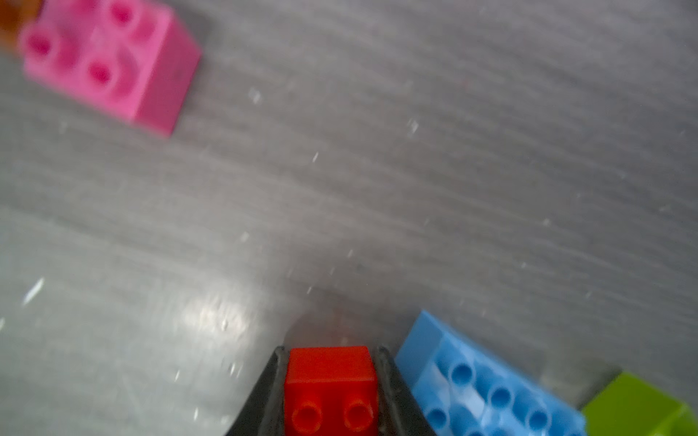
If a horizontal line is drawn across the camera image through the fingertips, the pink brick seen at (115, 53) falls above it.
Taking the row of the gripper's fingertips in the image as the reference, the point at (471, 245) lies above it.
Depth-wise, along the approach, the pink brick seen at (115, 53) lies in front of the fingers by 1.6 cm.
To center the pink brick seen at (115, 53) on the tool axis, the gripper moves 6.2 cm left and 9.6 cm up.
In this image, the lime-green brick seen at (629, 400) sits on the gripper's right.
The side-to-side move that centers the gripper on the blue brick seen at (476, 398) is 4.4 cm right.
